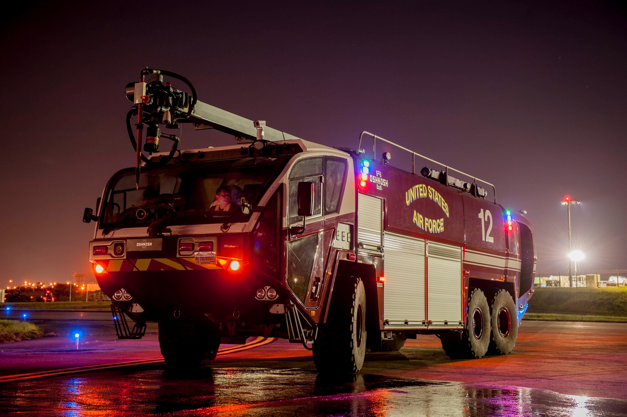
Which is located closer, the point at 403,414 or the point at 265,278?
the point at 403,414

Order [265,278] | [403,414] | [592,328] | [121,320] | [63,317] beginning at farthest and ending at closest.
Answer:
[63,317], [592,328], [121,320], [265,278], [403,414]

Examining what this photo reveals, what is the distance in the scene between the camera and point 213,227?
30.4ft

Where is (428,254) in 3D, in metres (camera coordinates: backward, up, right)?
(-13.56, -0.91, 2.27)

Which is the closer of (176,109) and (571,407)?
(571,407)

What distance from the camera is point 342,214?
10.7m

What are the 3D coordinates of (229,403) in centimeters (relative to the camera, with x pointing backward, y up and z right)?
(-792, -226, -97)

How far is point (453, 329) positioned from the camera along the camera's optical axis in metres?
14.4

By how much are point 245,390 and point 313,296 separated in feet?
5.42

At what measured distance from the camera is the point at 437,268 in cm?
1391

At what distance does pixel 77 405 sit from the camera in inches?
309

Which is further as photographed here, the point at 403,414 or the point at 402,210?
the point at 402,210

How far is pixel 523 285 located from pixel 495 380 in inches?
357

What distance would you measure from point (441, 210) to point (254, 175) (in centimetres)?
583

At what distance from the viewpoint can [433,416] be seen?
7.26 meters

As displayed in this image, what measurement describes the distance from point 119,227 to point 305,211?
2.88m

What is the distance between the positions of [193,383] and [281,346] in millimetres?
9169

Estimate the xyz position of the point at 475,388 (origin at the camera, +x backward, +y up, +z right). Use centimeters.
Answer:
(-962, -253, 228)

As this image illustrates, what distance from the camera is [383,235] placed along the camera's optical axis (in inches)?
470

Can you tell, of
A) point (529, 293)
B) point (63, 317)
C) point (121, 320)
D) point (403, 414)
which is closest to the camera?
point (403, 414)

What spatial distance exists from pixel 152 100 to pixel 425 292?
6601mm

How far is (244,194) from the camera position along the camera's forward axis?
31.7 feet

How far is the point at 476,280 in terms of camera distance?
15984mm
